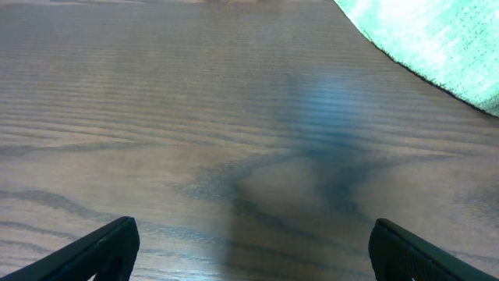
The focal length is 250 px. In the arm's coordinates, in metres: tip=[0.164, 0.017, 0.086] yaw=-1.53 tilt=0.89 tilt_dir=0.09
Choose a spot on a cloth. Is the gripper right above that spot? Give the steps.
Cloth: at (437, 34)
Going straight down, the gripper lands at: (258, 243)
Gap right in the image ≈ 0.157 m
Gap up in the image ≈ 0.165 m
Image right, in the arm's axes = (cos(yaw), sin(yaw)) = (cos(-1.53), sin(-1.53)) = (0.041, -0.999)
Image up, in the arm's axes = (-sin(yaw), cos(yaw)) = (0.999, 0.041)
Move = gap right × image right + gap up × image up = 0.157 × (0.041, -0.999) + 0.165 × (0.999, 0.041) = (0.171, -0.150) m
Goal = tip + move = (0.164, 0.017) + (0.171, -0.150) = (0.335, -0.133) m
Length of the move = √(0.171² + (-0.150)²) = 0.227 m
Lined up (within 0.02 m)? 0.227 ≥ 0.02, so no
